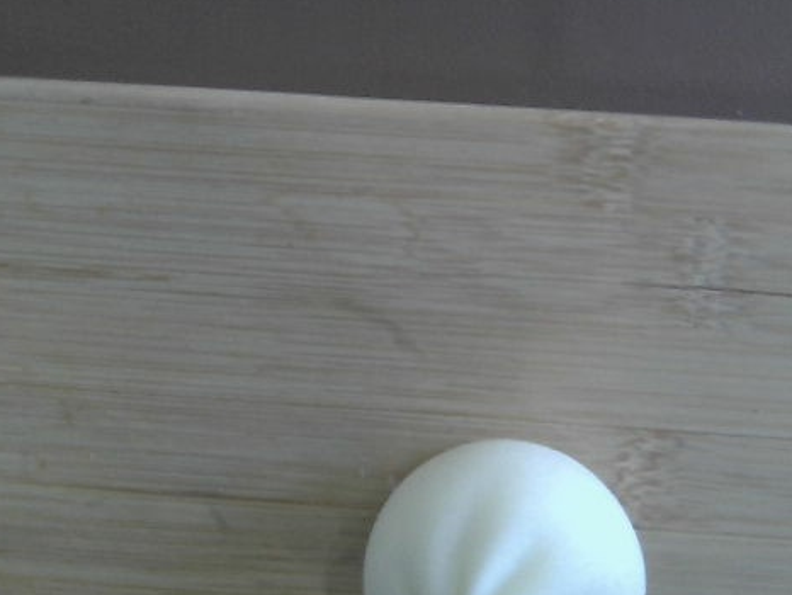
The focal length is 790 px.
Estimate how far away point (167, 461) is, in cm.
17.3
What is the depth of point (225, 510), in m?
0.175
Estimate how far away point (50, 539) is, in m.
0.177
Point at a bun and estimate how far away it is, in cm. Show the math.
Location: (503, 549)
Opposite edges: (366, 553), (643, 553)
Apparent size = 643 - 366 = 277 px
True size: about 5.3 cm
Distance from the camera = focal length * true size / apparent size = 790 * 5.3 / 277 = 15.1 cm
